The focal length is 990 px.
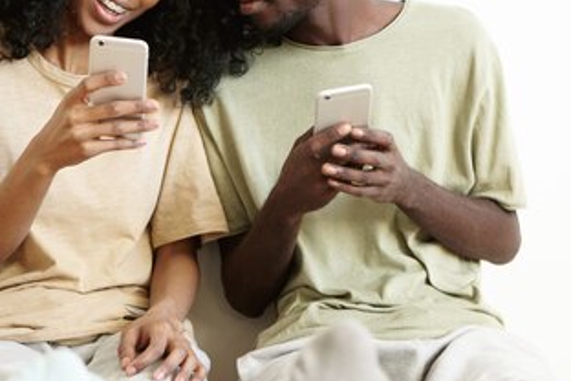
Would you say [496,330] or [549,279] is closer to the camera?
[496,330]

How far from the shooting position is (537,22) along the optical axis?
6.49ft

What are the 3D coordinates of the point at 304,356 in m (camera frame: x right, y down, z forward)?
(0.02, 0.17, 1.02)

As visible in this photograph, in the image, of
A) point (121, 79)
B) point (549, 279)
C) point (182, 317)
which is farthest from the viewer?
point (549, 279)

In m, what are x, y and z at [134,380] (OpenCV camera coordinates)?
(-0.23, 0.28, 1.48)

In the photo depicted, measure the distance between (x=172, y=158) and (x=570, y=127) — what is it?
81cm

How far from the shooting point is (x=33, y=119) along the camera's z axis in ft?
5.48

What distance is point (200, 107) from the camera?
1.81 meters

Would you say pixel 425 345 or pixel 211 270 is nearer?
pixel 425 345

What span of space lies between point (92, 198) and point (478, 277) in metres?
0.70

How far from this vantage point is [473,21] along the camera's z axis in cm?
181

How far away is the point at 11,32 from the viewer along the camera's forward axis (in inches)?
66.5

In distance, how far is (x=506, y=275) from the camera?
201cm

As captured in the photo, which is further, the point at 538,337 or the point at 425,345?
the point at 538,337

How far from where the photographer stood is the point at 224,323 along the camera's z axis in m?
1.96

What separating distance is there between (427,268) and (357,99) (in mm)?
361

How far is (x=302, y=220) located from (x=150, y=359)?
1.28 ft

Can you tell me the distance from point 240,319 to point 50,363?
0.94 meters

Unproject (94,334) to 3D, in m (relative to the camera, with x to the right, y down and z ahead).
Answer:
(-0.32, 0.24, 1.64)

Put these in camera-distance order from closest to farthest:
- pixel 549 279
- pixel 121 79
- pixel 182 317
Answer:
pixel 121 79, pixel 182 317, pixel 549 279

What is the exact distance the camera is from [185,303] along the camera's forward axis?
5.61ft

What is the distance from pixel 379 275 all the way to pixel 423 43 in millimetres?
432

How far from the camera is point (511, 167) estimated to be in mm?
1741
